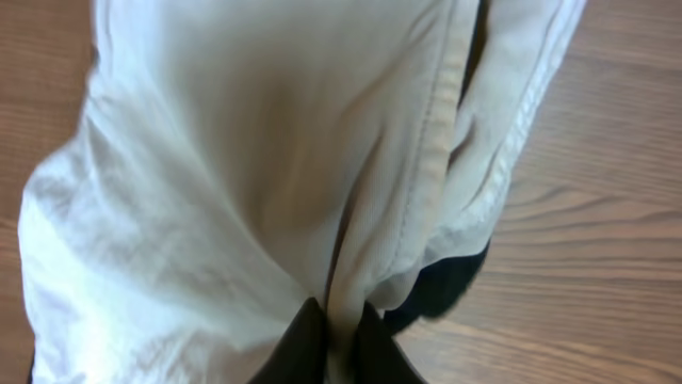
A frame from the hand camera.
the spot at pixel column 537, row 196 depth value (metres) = 0.252
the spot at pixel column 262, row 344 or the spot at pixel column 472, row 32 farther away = spot at pixel column 262, row 344
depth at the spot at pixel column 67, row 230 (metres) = 0.275
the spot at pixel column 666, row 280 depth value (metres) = 0.255
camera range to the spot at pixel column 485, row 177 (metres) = 0.247
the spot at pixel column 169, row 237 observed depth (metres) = 0.270
